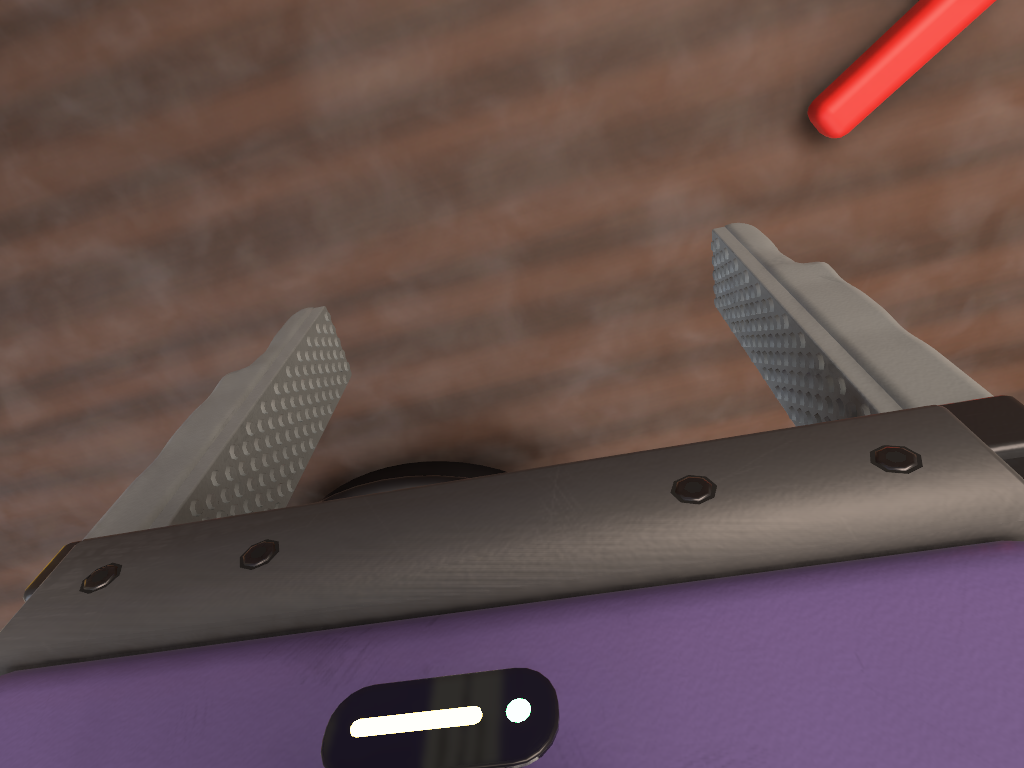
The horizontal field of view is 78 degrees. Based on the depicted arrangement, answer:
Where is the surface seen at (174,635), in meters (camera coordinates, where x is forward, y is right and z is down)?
(0.066, -0.035, 0.026)

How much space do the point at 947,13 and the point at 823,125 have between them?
6.5 centimetres

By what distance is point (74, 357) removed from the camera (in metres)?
0.410

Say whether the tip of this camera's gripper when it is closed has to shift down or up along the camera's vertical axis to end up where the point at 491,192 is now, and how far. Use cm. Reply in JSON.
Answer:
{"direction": "up", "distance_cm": 8.4}

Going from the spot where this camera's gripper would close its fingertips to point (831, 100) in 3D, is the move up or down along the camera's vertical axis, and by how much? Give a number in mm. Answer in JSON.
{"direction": "up", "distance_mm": 116}

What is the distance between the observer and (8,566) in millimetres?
506

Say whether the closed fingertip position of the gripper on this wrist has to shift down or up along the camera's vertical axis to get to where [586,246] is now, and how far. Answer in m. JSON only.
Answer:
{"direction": "up", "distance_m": 0.057}

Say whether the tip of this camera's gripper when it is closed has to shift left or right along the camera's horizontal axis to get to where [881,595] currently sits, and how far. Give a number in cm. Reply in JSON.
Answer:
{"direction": "right", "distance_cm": 2.8}

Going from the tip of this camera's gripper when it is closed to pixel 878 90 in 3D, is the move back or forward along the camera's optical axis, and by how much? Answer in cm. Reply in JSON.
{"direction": "forward", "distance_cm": 12.0}

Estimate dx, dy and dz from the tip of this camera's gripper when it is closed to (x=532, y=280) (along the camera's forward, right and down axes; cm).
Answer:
(19.4, 1.0, -3.9)

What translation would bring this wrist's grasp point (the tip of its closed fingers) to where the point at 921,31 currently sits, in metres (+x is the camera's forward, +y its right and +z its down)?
(0.108, 0.187, -0.140)

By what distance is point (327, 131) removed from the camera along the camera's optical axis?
1.111 ft

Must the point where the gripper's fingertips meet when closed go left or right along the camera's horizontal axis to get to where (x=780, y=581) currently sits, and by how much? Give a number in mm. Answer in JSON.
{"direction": "right", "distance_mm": 21}

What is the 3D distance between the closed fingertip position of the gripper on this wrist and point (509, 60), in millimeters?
196

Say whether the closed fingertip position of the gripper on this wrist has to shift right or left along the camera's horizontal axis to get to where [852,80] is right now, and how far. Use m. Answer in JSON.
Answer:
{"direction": "right", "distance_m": 0.162}

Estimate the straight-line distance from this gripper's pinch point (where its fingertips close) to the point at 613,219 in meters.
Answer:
0.197

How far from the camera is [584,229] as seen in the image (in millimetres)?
362

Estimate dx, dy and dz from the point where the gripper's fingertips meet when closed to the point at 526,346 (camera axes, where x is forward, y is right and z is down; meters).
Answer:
(0.216, 0.007, -0.001)

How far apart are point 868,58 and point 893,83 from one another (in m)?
0.017
